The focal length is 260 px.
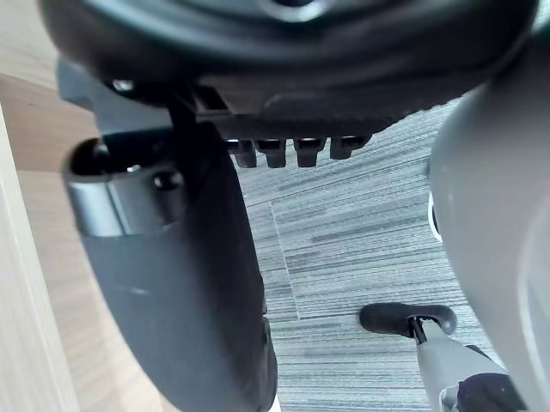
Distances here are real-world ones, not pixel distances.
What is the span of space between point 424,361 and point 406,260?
20.8cm

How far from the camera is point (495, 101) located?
6.0cm

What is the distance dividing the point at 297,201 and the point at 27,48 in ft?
1.691

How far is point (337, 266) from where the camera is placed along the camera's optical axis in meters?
0.626

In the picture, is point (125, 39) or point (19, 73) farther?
point (19, 73)

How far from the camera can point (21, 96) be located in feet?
1.066

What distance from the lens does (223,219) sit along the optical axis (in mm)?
60

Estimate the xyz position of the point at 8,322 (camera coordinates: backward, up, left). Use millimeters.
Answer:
(-306, -138, 332)

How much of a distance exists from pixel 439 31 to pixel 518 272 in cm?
6.7

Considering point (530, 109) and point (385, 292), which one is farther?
point (385, 292)

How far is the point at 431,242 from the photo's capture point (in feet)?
1.815

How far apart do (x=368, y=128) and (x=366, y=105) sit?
0.022 meters

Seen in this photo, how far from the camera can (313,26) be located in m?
0.039

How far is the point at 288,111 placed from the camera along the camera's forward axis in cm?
5.7

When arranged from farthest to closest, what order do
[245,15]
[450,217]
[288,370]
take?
[288,370] → [450,217] → [245,15]

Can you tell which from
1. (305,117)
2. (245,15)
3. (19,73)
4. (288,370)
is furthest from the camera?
(288,370)

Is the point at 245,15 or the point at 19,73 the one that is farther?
the point at 19,73

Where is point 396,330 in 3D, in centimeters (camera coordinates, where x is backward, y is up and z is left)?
(-58.3, -27.5, -26.1)

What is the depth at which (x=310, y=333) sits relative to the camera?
66.3 cm

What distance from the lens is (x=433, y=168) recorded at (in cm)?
9.1

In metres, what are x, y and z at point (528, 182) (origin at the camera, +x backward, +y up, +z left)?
(-0.062, 0.006, -0.060)

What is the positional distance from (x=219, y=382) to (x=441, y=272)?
1.996ft

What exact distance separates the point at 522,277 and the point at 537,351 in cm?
2.4
